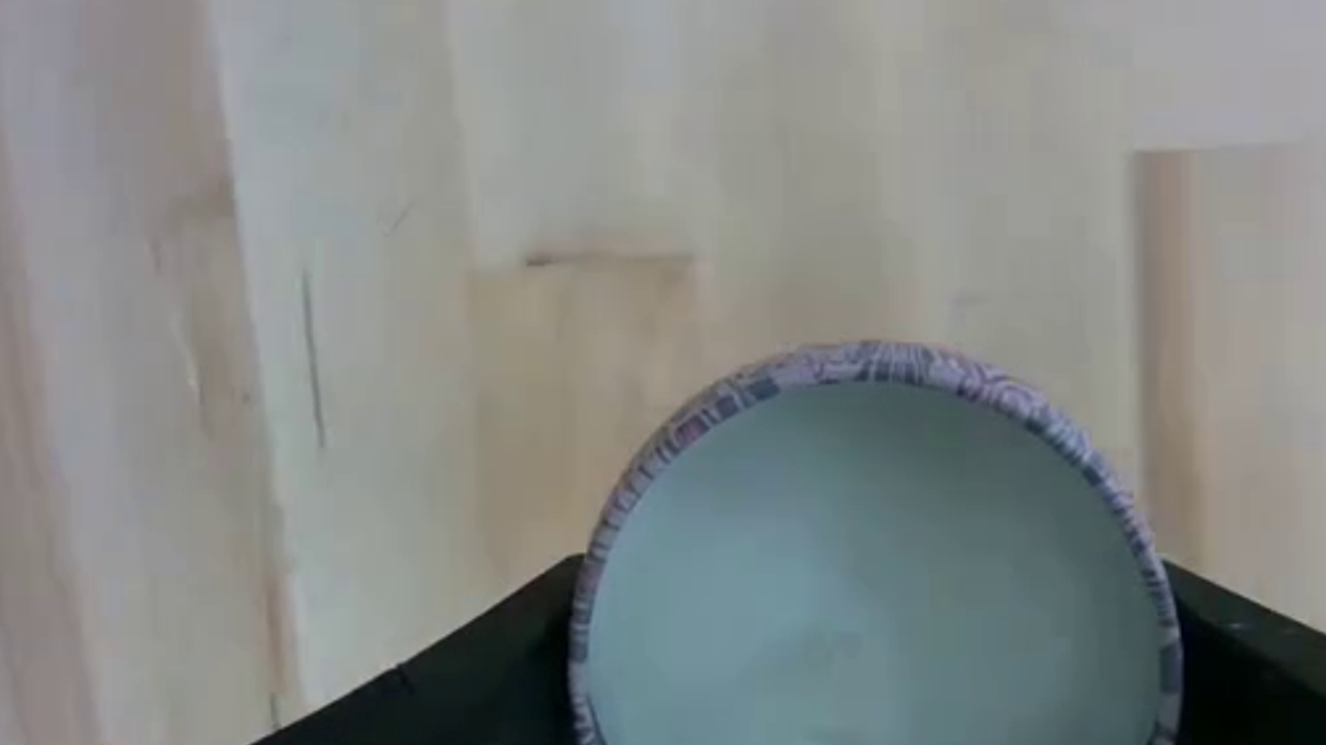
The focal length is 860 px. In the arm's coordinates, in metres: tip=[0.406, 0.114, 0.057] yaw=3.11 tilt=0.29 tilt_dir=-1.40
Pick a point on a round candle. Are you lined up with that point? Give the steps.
Round candle: pixel (872, 630)
Going straight down, the gripper lands at: (877, 603)
Gap right in the picture ≈ -0.001 m
Gap up in the picture ≈ 0.003 m
Picture right, in the arm's axes = (cos(yaw), sin(yaw)) = (cos(3.11), sin(3.11)) = (-1.000, 0.032)
Picture up, in the arm's axes = (-sin(yaw), cos(yaw)) = (-0.032, -1.000)
Move = gap right × picture right + gap up × picture up = -0.001 × (-1.000, 0.032) + 0.003 × (-0.032, -1.000) = (0.001, -0.003) m
Target = tip + move = (0.406, 0.114) + (0.001, -0.003) = (0.407, 0.111) m
Distance to move = √(0.001² + (-0.003)²) = 0.003 m
Lined up (within 0.02 m)? 0.003 < 0.02, so yes
